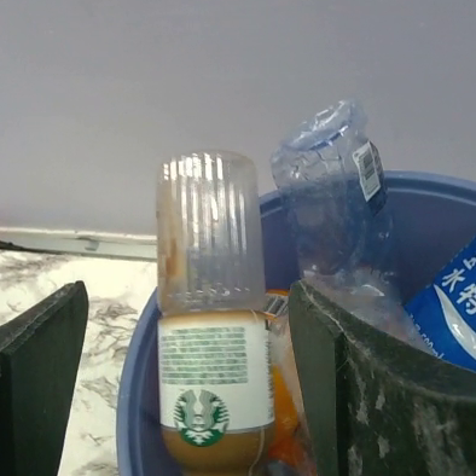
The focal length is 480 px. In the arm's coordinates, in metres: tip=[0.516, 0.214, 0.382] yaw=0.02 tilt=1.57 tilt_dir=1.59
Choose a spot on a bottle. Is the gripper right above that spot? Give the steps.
Bottle: at (213, 328)
Spot straight below the gripper: (224, 379)
Gap right in the picture ≈ -0.003 m
Gap up in the picture ≈ 0.021 m
Picture right, in the arm's axes = (cos(yaw), sin(yaw)) = (cos(0.02), sin(0.02)) = (1.000, 0.020)
Picture up, in the arm's axes = (-sin(yaw), cos(yaw)) = (-0.020, 1.000)
Move = gap right × picture right + gap up × picture up = -0.003 × (1.000, 0.020) + 0.021 × (-0.020, 1.000) = (-0.003, 0.021) m
Target = tip + move = (0.516, 0.214) + (-0.003, 0.021) = (0.513, 0.235) m
Length of the move = √((-0.003)² + 0.021²) = 0.021 m
Lined up (within 0.02 m)? 0.021 ≥ 0.02, so no
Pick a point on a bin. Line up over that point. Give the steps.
Bin: at (440, 210)
Spot straight below the gripper: (224, 379)
Gap right in the picture ≈ 0.122 m
Gap up in the picture ≈ 0.099 m
Picture right, in the arm's axes = (cos(yaw), sin(yaw)) = (cos(0.02), sin(0.02)) = (1.000, 0.020)
Picture up, in the arm's axes = (-sin(yaw), cos(yaw)) = (-0.020, 1.000)
Move = gap right × picture right + gap up × picture up = 0.122 × (1.000, 0.020) + 0.099 × (-0.020, 1.000) = (0.120, 0.101) m
Target = tip + move = (0.516, 0.214) + (0.120, 0.101) = (0.636, 0.315) m
Length of the move = √(0.120² + 0.101²) = 0.157 m
Lined up before the move (within 0.02 m)? 0.157 ≥ 0.02, so no
